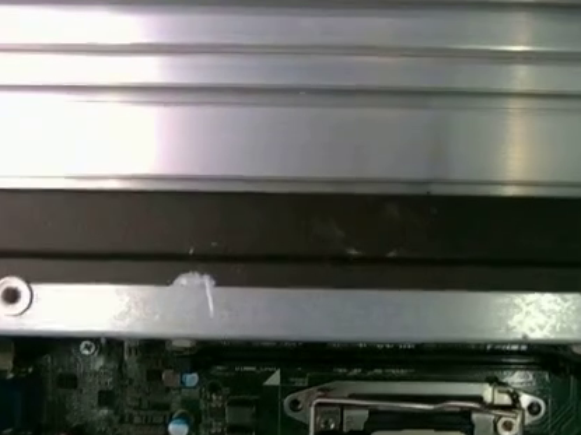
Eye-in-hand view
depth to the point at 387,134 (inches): 9.6
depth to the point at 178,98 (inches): 9.6
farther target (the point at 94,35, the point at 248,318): point at 94,35
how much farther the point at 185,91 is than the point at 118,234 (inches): 6.8
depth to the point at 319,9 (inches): 9.3
